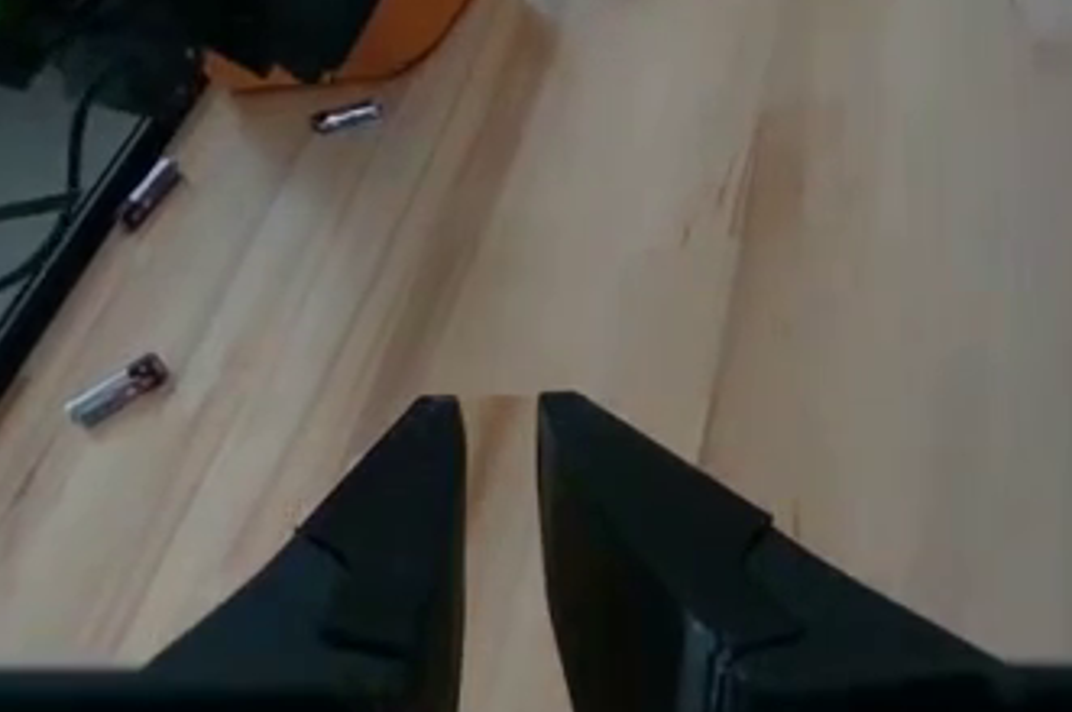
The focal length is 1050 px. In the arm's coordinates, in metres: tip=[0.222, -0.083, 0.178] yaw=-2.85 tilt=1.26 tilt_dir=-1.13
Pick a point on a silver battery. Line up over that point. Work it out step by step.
Silver battery: at (140, 377)
Going straight down, the gripper lands: below the picture
Offset right in the picture ≈ -0.230 m
Offset up in the picture ≈ 0.273 m
Picture right, in the arm's axes = (cos(yaw), sin(yaw)) = (cos(-2.85), sin(-2.85)) = (-0.958, -0.287)
Picture up, in the arm's axes = (-sin(yaw), cos(yaw)) = (0.287, -0.958)
Move = offset right × picture right + offset up × picture up = -0.230 × (-0.958, -0.287) + 0.273 × (0.287, -0.958) = (0.299, -0.196) m
Goal = tip + move = (0.222, -0.083) + (0.299, -0.196) = (0.521, -0.279) m
Length of the move = √(0.299² + (-0.196)²) = 0.358 m
Lined up to begin with (within 0.02 m)? 0.358 ≥ 0.02, so no
